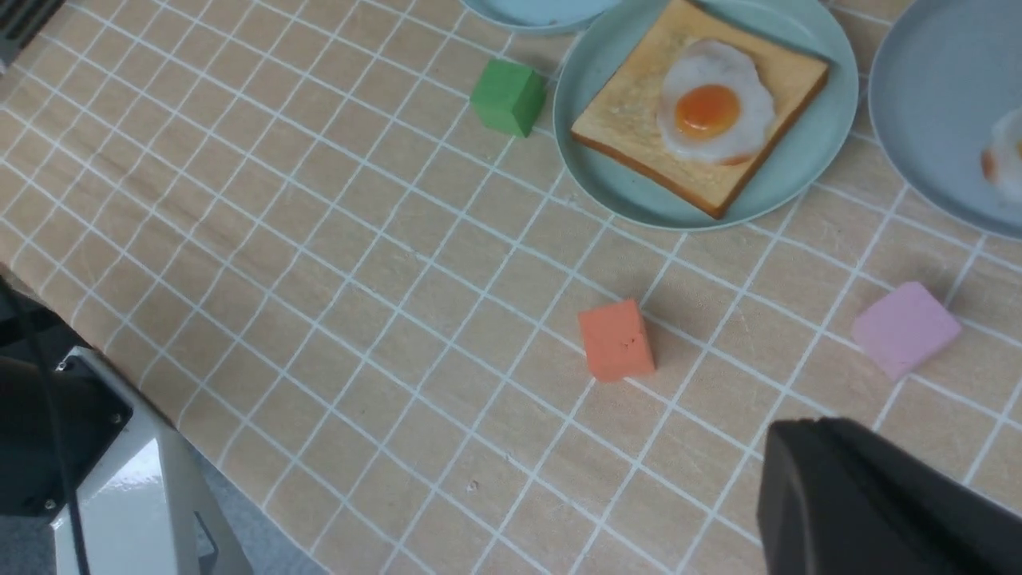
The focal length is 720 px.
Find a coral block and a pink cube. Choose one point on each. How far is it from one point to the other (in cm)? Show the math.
Coral block: at (615, 342), depth ≈ 40.7 cm
Pink cube: at (906, 328), depth ≈ 36.6 cm
Difference across the image ≈ 14.1 cm
Depth difference = 40.7 - 36.6 = 4.1 cm
Total distance = √(difference across the image² + depth difference²) = √(14.1² + 4.1²) = 14.7 cm
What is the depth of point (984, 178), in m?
0.41
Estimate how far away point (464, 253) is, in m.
0.49
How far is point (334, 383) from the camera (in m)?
0.49
